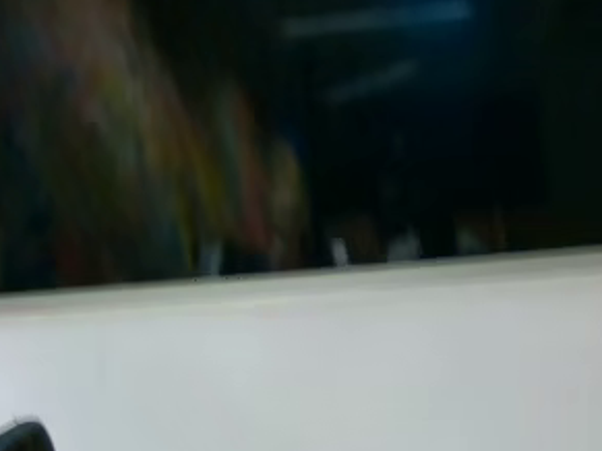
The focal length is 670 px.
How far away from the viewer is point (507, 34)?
0.647 metres

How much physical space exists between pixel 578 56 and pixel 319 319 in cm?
36.1

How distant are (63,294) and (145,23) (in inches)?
11.60

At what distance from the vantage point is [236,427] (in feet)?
2.188

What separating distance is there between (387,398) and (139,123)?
0.379 meters

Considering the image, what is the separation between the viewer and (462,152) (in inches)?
25.65

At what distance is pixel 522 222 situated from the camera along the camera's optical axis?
637 mm

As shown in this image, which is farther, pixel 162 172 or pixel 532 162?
pixel 162 172

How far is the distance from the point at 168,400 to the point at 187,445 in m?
0.048

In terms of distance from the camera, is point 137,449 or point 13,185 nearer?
point 137,449

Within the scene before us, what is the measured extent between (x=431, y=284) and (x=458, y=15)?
0.885ft

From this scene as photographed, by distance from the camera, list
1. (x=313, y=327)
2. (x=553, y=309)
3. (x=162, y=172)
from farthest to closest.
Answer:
1. (x=162, y=172)
2. (x=313, y=327)
3. (x=553, y=309)

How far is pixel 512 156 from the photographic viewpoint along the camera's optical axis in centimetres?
64.1

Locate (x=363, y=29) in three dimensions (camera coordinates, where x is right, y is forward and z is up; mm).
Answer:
(64, 678, 198)

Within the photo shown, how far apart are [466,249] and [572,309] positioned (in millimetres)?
114

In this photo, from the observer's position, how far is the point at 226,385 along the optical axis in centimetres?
67.1

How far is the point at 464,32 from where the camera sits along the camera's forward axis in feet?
2.153

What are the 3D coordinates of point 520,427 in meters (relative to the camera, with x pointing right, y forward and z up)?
(0.205, 0.607, -0.189)

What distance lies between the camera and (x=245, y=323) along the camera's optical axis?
0.670 metres

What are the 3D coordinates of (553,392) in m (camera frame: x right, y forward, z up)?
(0.235, 0.602, -0.155)

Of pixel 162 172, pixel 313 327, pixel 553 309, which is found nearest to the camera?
pixel 553 309

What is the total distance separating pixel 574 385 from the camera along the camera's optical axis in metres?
0.598

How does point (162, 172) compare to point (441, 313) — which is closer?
point (441, 313)
